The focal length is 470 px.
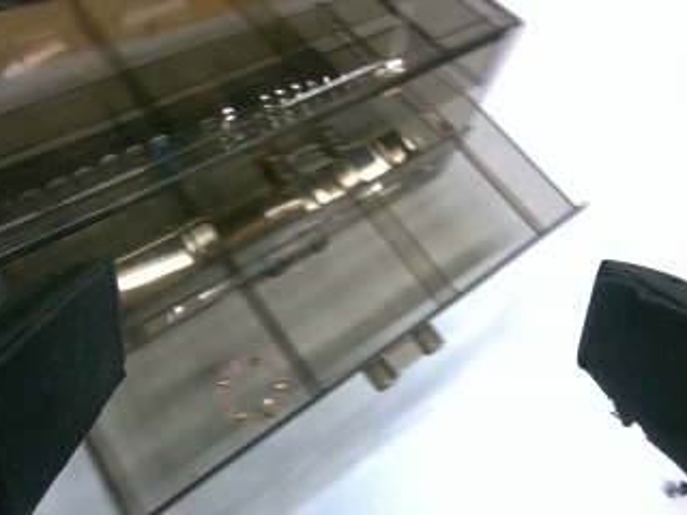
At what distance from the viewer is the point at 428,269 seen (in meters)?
0.263

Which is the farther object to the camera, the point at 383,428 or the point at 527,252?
the point at 527,252

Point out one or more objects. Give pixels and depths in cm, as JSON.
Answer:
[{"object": "small knob", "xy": [402, 357], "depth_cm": 18.5}, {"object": "drawer", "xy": [303, 280], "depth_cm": 24.5}]

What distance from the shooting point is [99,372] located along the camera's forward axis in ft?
0.253

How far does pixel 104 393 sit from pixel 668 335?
9.1cm

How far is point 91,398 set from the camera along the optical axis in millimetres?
75

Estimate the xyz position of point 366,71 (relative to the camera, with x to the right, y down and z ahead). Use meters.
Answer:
(0.008, -0.070, 0.177)

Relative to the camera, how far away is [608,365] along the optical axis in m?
0.084

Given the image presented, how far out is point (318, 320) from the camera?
9.32 inches

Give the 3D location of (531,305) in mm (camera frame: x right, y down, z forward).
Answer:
(102, 26, 264)

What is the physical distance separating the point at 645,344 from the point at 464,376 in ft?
0.549

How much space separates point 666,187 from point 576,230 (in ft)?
0.280

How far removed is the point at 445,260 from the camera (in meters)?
0.268

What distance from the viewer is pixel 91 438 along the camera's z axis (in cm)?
19.1

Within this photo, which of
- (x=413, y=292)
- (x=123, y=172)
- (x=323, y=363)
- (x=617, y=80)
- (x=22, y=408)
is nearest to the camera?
(x=22, y=408)

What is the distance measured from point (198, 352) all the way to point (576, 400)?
0.620 feet

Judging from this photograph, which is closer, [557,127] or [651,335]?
[651,335]

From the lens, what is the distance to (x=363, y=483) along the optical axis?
0.673ft
